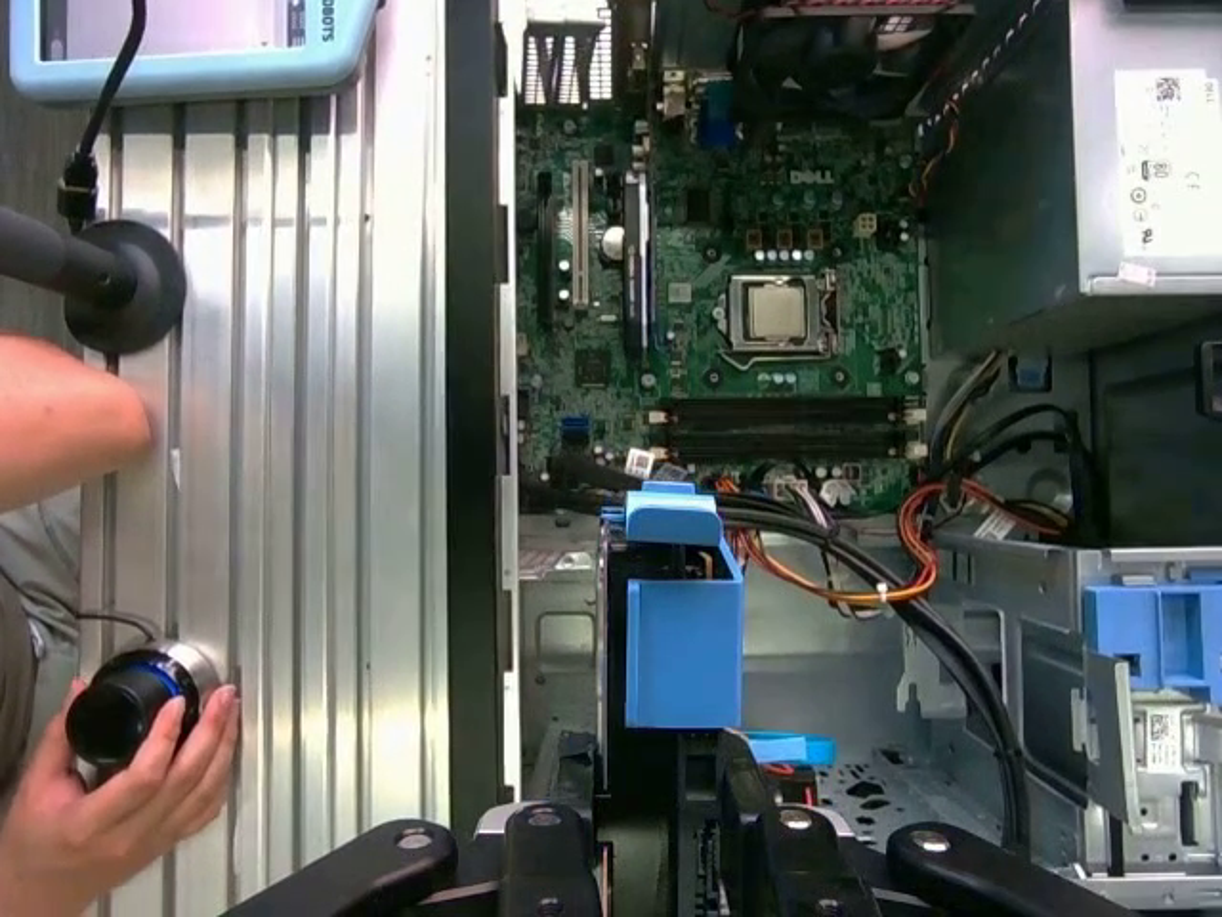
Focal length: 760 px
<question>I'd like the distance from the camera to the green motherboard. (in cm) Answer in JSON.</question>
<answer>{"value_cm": 45.0}</answer>
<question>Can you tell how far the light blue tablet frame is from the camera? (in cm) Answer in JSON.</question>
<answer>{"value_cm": 43.0}</answer>
